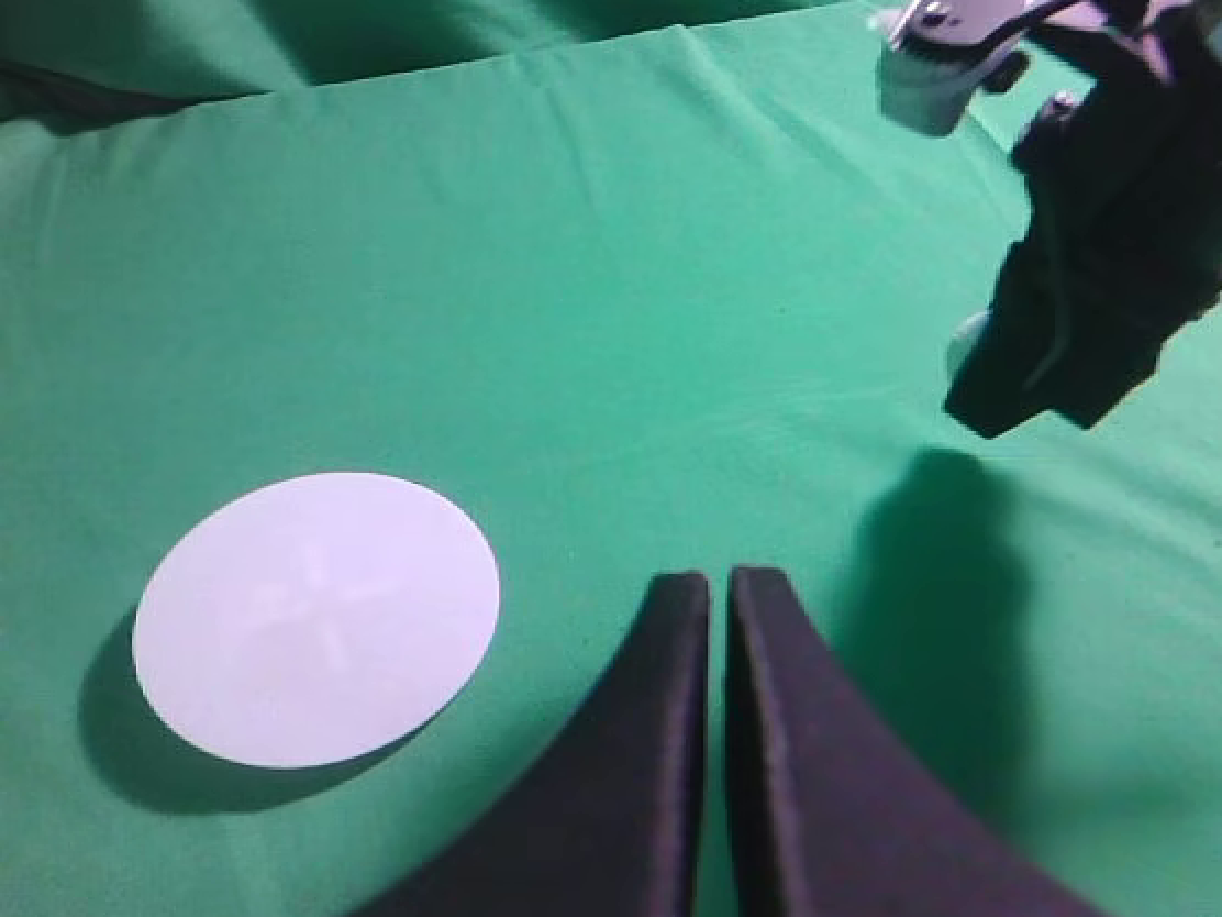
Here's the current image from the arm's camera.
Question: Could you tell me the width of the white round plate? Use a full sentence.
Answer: The true width of the white round plate is 118 mm.

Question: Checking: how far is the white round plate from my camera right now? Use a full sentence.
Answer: Looking through the camera, the white round plate is about 372 mm away.

